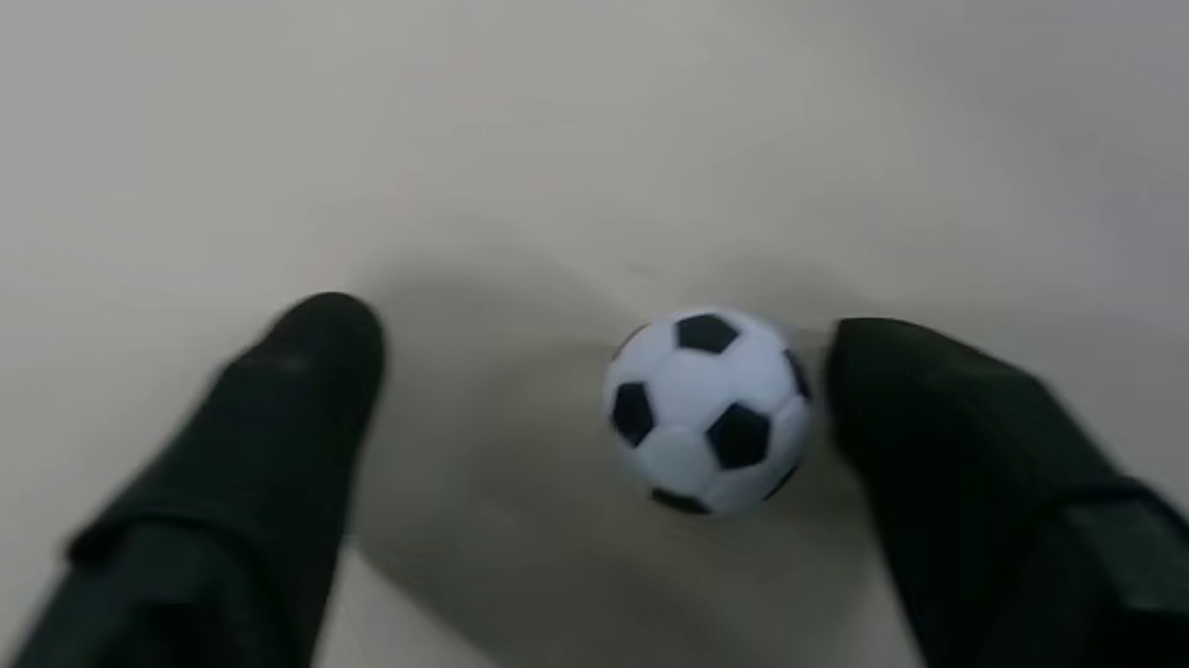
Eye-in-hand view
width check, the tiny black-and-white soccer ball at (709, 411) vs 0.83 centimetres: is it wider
yes
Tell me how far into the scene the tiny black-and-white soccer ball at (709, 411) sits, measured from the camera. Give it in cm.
8.2 centimetres
